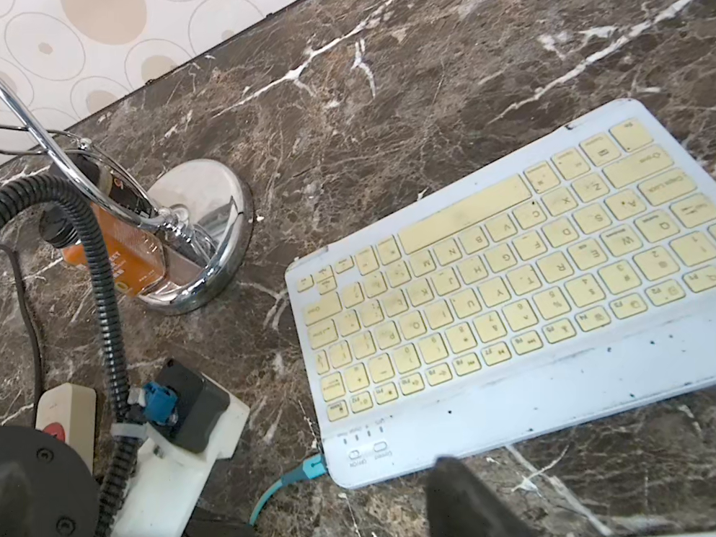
The camera is separated from point (508, 502) by 29.1 centimeters.
The camera is separated from point (430, 350) by 32.5 centimeters.
The camera is separated from point (381, 207) by 37.9 centimeters.
The camera is separated from point (490, 123) by 37.1 centimeters.
The camera is separated from point (597, 478) by 28.3 centimeters.
The camera is separated from point (124, 96) by 60.5 centimeters.
Point (59, 40) has a depth from the camera of 53.0 centimeters.
